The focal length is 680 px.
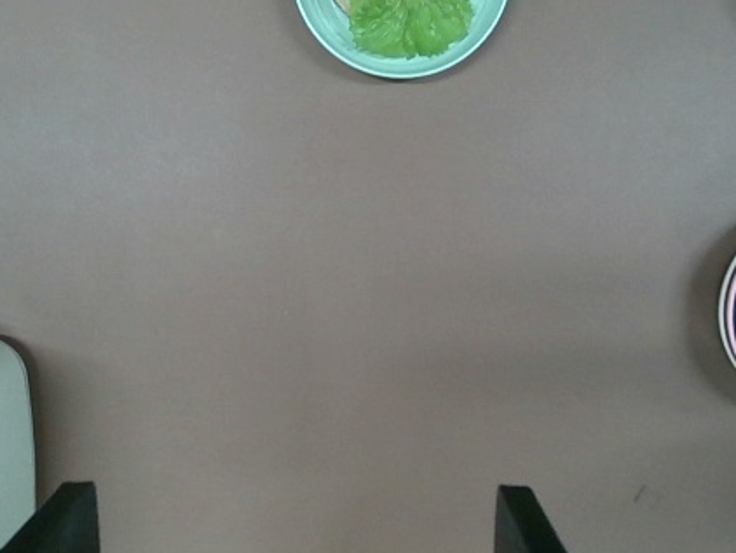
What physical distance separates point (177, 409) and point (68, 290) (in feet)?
0.500

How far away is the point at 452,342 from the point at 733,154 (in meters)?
0.320

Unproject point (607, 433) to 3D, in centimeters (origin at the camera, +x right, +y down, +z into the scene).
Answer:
(23.2, 15.2, 66.6)

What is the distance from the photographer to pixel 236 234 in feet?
2.068

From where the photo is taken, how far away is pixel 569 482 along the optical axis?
2.192ft

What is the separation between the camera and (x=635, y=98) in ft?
2.099

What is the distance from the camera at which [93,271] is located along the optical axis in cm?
62.7

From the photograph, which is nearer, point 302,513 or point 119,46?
point 119,46

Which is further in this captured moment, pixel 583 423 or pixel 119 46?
pixel 583 423

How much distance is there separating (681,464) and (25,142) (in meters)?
0.699

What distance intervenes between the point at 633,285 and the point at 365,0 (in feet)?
1.194

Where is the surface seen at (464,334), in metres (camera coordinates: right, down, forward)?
(0.091, 0.055, 0.650)

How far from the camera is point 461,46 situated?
0.613 meters

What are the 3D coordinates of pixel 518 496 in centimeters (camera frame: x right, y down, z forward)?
(3.1, 4.6, 14.3)

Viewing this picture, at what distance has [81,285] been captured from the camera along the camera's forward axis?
62.7 centimetres

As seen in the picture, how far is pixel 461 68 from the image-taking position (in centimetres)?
62.8

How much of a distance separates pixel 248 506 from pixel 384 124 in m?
0.389

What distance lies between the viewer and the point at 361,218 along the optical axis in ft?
2.085

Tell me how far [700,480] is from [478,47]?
0.470 m

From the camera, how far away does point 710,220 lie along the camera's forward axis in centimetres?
65.4
